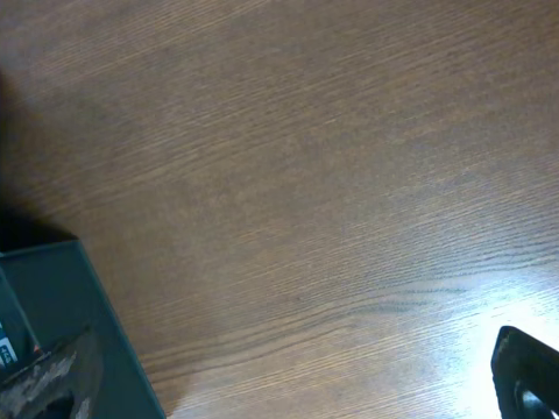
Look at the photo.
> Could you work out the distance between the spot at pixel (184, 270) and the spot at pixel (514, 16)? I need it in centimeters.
34.0cm.
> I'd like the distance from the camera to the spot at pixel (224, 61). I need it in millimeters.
313mm.
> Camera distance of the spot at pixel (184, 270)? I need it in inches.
13.0in.
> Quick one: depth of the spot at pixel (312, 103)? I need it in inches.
12.1in.
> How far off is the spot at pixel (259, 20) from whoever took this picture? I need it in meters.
0.307m.
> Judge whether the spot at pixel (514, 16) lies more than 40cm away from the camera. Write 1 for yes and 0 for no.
0
